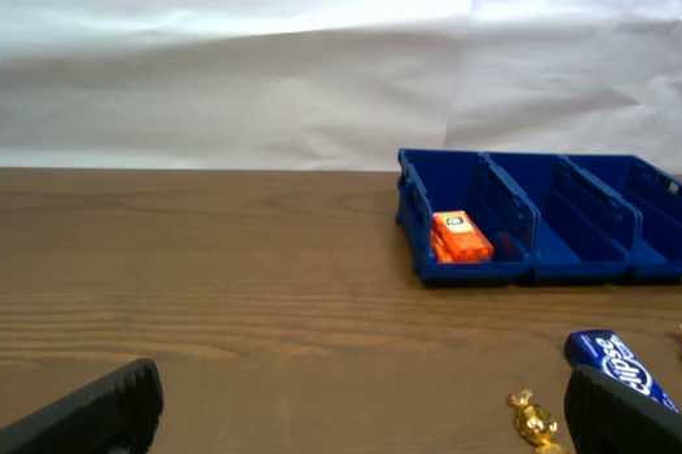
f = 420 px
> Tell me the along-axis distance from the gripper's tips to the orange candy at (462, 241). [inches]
roughly 11.1 inches
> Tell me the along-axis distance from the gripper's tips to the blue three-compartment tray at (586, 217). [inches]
roughly 13.7 inches
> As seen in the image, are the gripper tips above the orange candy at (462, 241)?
no
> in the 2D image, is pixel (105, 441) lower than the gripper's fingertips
yes
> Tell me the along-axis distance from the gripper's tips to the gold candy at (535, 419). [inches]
roughly 5.0 inches
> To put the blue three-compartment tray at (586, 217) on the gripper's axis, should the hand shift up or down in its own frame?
down
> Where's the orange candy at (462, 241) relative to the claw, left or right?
right
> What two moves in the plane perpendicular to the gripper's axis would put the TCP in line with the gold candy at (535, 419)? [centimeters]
11.1 centimeters right; 15.8 centimeters down
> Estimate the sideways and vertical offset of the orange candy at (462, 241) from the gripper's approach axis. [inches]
3.2 inches right; 4.2 inches down
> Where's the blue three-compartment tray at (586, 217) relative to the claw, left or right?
right
